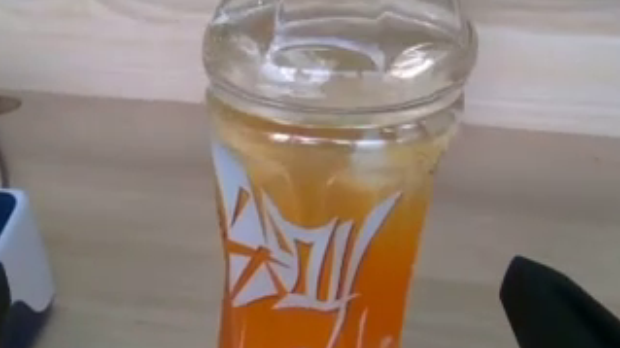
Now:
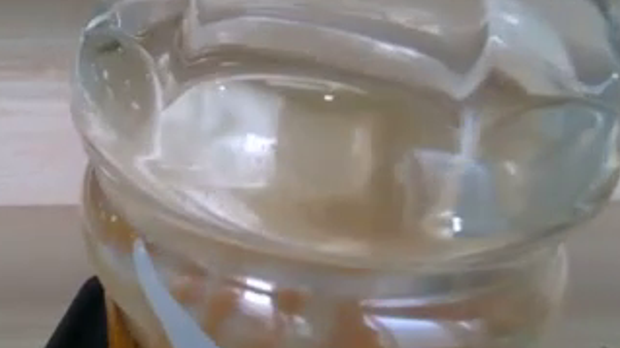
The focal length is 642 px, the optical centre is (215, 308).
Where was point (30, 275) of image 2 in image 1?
[186, 151]
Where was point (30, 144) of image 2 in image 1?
[190, 49]
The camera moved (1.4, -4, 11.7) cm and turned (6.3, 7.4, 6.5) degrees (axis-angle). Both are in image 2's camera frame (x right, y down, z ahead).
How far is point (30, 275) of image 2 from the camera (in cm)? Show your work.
Match in image 1: (186, 151)
Lens distortion: small
Corrected for the turn = (186, 151) rotated by (-6.3, -7.4, -6.5) degrees = (90, 231)
Parallax in x = 90 − 30 = 60 px
Pixels from centre = 90 − 215 = -125 px
Depth = (focal length × move right − pixels from centre × move ahead) ÷ parallax = (642 × 1.4 − (-125) × 11.7) ÷ 60 = (898.8 − (-1462.5)) ÷ 60 = 2361.3 ÷ 60 = 39.4 cm
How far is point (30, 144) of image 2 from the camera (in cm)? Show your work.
Match in image 1: (190, 49)
Lens distortion: small
Corrected for the turn = (190, 49) rotated by (-6.3, -7.4, -6.5) degrees = (84, 133)
Parallax in x = 84 − 30 = 54 px
Pixels from centre = 84 − 215 = -131 px
Depth = (focal length × move right − pixels from centre × move ahead) ÷ parallax = (642 × 1.4 − (-131) × 11.7) ÷ 54 = (898.8 − (-1532.7)) ÷ 54 = 2431.5 ÷ 54 = 45.0 cm
